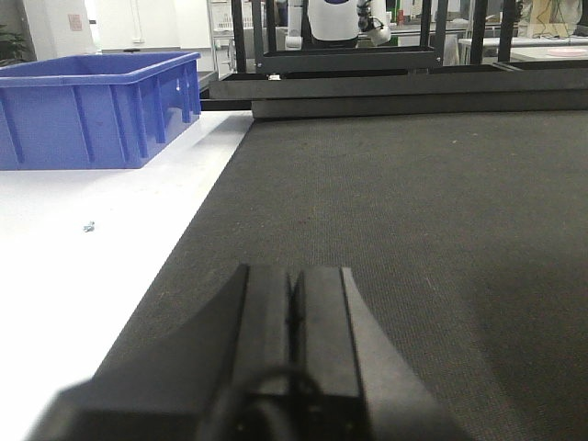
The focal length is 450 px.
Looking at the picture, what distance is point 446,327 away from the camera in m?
0.333

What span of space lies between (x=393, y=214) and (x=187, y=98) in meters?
0.600

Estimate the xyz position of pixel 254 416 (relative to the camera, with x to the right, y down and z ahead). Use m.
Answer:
(-0.004, 0.033, 0.070)

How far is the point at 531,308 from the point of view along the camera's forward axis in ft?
1.144

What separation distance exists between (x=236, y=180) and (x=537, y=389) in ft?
1.584

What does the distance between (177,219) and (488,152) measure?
48.9cm

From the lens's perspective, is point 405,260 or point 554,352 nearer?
point 554,352

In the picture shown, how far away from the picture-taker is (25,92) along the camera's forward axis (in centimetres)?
73.1

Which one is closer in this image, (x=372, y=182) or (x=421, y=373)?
(x=421, y=373)

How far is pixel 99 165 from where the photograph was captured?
2.570 feet

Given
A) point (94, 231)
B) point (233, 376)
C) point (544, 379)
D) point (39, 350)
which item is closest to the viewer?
point (233, 376)

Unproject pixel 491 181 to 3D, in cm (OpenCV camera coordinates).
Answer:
(27.4, -2.5, 60.0)

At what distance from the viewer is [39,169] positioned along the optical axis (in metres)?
0.785

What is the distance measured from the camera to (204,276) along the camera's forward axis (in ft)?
1.393

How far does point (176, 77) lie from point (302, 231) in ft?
1.802

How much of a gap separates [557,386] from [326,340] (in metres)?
0.267

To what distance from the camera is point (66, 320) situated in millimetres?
386

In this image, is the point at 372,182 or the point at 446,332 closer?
the point at 446,332

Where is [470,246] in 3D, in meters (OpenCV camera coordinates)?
(0.182, 0.045, 0.442)

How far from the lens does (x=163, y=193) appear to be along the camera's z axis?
26.46 inches

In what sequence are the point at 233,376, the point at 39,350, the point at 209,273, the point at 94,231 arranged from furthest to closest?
the point at 94,231
the point at 209,273
the point at 39,350
the point at 233,376

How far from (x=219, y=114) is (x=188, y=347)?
106.4cm

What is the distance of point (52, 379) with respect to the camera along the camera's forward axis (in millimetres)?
319
